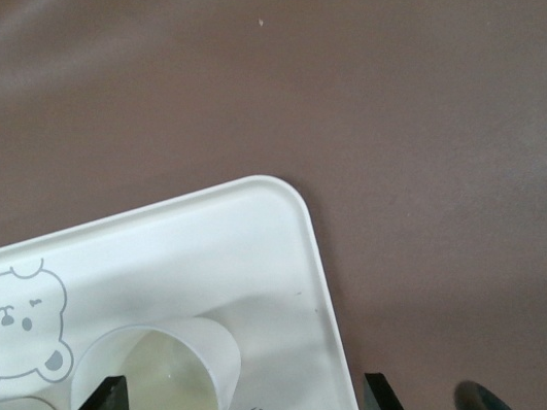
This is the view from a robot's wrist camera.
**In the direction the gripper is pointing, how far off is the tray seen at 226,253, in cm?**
~10.7 cm

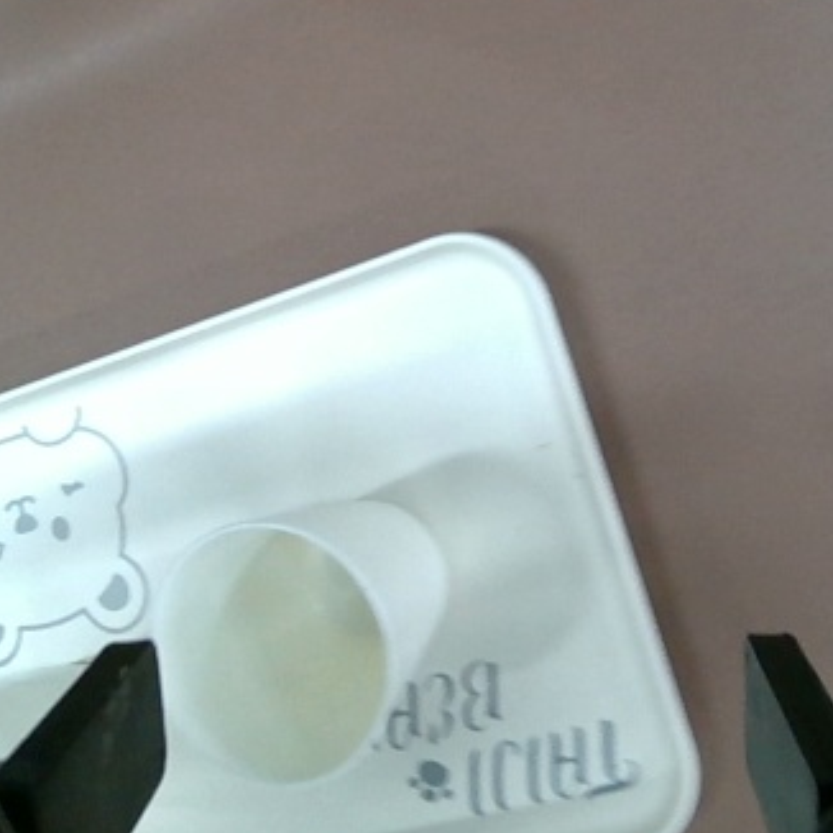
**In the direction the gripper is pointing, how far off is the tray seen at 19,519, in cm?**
~23.2 cm

